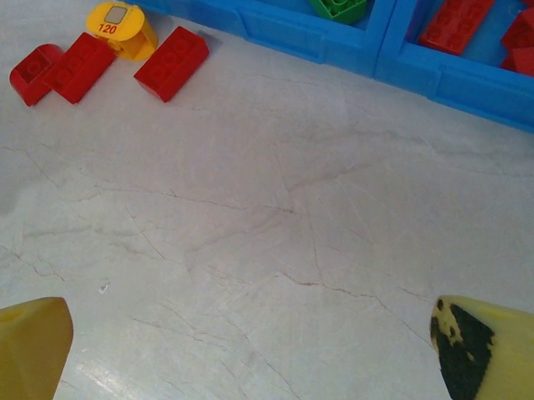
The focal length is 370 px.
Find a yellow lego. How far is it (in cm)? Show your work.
Location: (120, 23)
Edges: (110, 45), (141, 10)
Size in the image = √((141 - 110)² + (45 - 10)²) = 47 px
Actual size ≈ 4.3 cm
Depth = focal length · actual size / size in the image = 370 · 4.3 / 47 = 33.9 cm
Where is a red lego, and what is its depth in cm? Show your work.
Location: (181, 54)
Edges: (149, 90), (197, 35)
Size in the image = √((197 - 149)² + (90 - 35)²) = 73 px
Actual size ≈ 6.5 cm
Depth = focal length · actual size / size in the image = 370 · 6.5 / 73 = 32.9 cm
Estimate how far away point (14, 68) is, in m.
0.35
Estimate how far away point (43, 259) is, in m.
0.31
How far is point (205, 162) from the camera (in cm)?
30.5
